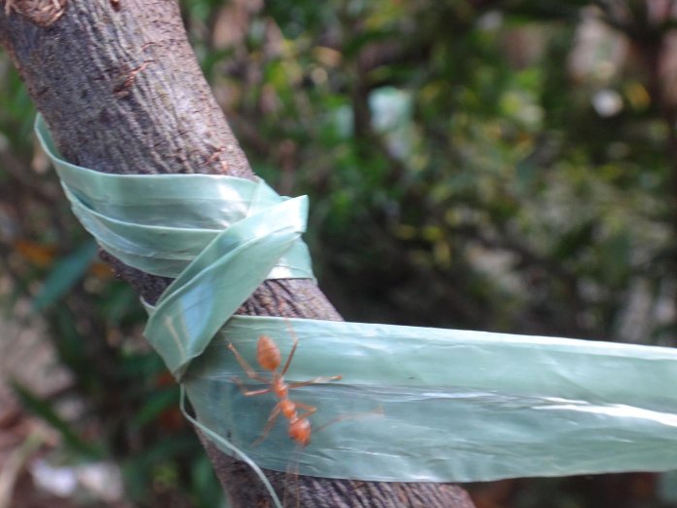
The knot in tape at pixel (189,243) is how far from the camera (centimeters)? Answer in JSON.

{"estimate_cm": 10.6}

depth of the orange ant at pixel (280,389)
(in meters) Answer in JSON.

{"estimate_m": 0.104}

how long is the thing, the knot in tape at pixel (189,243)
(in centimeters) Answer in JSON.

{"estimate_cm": 2.5}

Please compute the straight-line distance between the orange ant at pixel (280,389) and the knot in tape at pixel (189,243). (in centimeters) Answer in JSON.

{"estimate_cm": 1.4}

